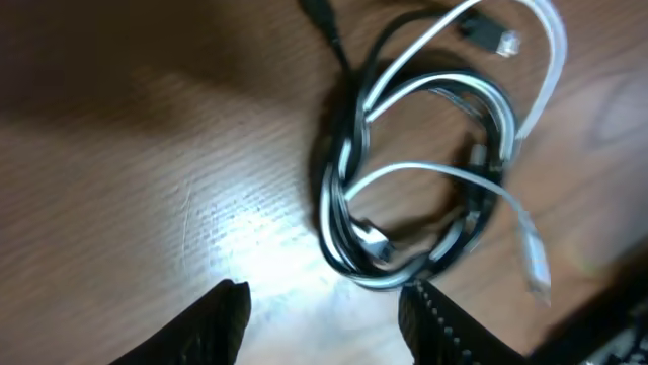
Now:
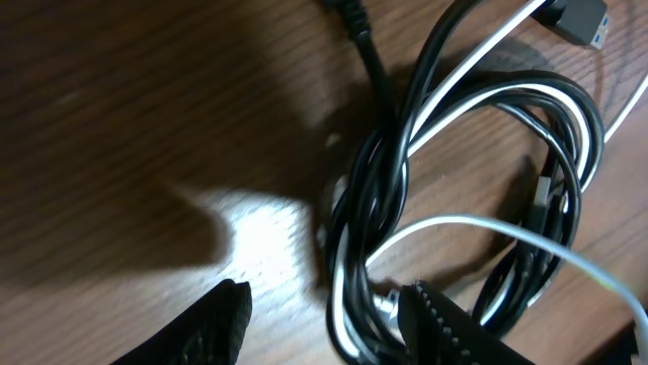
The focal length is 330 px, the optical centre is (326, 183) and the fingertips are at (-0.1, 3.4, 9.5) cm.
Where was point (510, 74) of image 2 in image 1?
[439, 71]
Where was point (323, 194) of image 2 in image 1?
[316, 149]
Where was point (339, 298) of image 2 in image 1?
[326, 215]
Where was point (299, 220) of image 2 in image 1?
[300, 166]
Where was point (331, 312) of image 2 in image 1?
[321, 229]
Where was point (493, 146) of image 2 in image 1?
[438, 124]
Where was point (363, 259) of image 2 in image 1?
[343, 191]
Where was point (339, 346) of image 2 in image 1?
[328, 253]
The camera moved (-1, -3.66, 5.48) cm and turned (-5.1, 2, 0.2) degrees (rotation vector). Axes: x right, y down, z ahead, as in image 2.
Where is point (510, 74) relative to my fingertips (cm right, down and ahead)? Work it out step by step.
Same point in image 1: (439, 71)
Lens distortion: small
With the camera's turn undone = (439, 71) rotated by (5.1, -2, -0.2) degrees = (430, 38)
Parallax in x = 430 − 510 = -80 px
Pixels from centre = 430 − 326 = 104 px
Depth = (focal length × move right − pixels from centre × move ahead) ÷ parallax = (330 × (-1) − 104 × 5.48) ÷ (-80) = (-330 − 569.92) ÷ (-80) = -899.92 ÷ (-80) = 11.2 cm
Right of the camera = (x − centre x) × depth ÷ focal length = (510 − 326) × 11.2 ÷ 330 = 6.2 cm
Down from the camera = (y − centre y) × depth ÷ focal length = (74 − 183) × 11.2 ÷ 330 = -3.7 cm
Offset = (right, down, depth) − fingertips = (6.2, -3.7, 11.2) − (-0.1, 3.4, 9.5) = (6.3, -7.1, 1.7) cm
If I closed now, would that point be between the fingertips? no
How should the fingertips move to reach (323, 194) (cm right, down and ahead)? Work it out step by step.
Same point in image 1: (316, 149)
Lens distortion: small
With the camera's turn undone = (316, 149) rotated by (5.1, -2, -0.2) degrees = (304, 119)
Parallax in y = 119 − 194 = -75 px
Pixels from centre = 119 − 183 = -64 px
Depth = (focal length × move down − pixels from centre × move ahead) ÷ parallax = (330 × (-3.66) − (-64) × 5.48) ÷ (-75) = (-1207.8 − (-350.72)) ÷ (-75) = -857.08 ÷ (-75) = 11.4 cm
Right of the camera = (x − centre x) × depth ÷ focal length = (323 − 326) × 11.4 ÷ 330 = -0.1 cm
Down from the camera = (y − centre y) × depth ÷ focal length = (194 − 183) × 11.4 ÷ 330 = 0.4 cm
Offset = (right, down, depth) − fingertips = (-0.1, 0.4, 11.4) − (-0.1, 3.4, 9.5) = (0.0, -3.0, 1.9) cm
If I closed now, would that point be between the fingertips? no
